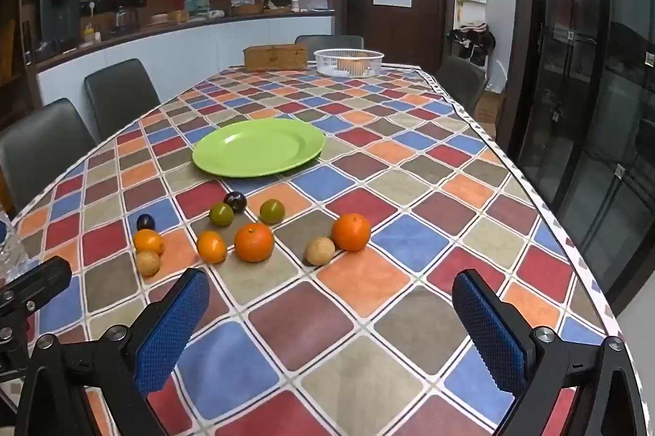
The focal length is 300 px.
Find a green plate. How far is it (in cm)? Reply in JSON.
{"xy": [250, 148], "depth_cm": 49.5}
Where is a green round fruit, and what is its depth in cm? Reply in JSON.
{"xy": [220, 214], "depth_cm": 31.9}
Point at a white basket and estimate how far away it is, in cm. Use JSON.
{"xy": [333, 62], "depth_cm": 96.4}
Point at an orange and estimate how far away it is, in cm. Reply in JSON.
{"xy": [253, 240], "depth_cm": 27.4}
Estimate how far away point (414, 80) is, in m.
1.00
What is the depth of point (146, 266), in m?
0.25
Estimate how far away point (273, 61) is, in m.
1.10
